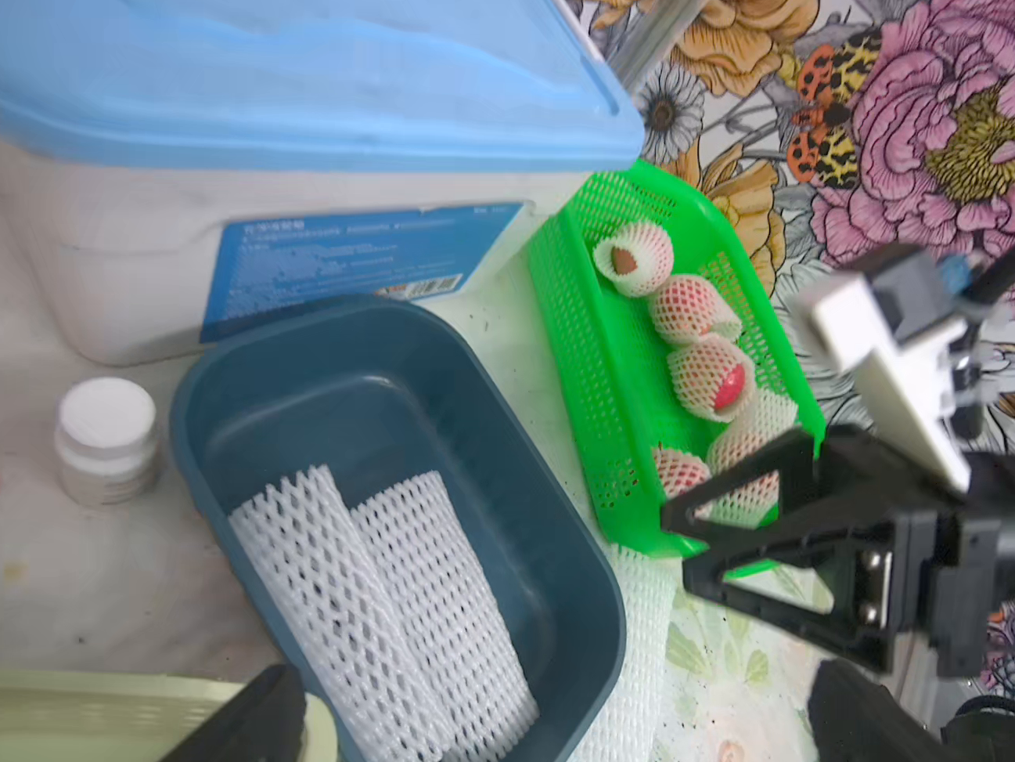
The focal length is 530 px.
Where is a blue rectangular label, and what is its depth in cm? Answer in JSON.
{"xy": [410, 254], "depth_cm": 32.3}
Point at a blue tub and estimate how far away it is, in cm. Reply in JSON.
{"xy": [358, 388], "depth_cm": 34.3}
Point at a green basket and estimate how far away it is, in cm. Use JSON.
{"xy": [629, 417], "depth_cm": 36.1}
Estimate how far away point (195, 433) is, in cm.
24.6
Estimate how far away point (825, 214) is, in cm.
65.1
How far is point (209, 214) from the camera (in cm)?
20.6
